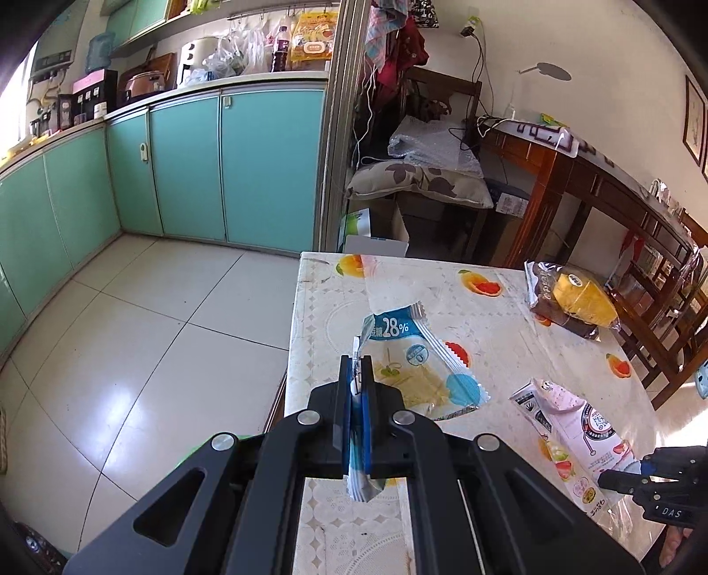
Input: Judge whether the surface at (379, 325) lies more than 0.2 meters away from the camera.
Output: No.
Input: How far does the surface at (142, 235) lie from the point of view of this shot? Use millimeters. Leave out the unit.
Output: 1190
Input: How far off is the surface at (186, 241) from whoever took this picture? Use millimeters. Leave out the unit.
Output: 1185
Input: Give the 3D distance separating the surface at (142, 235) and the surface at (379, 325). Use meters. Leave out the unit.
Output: 1.657
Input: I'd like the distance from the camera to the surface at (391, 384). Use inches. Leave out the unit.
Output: 5.3
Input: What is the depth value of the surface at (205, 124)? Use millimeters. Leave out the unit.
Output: 790
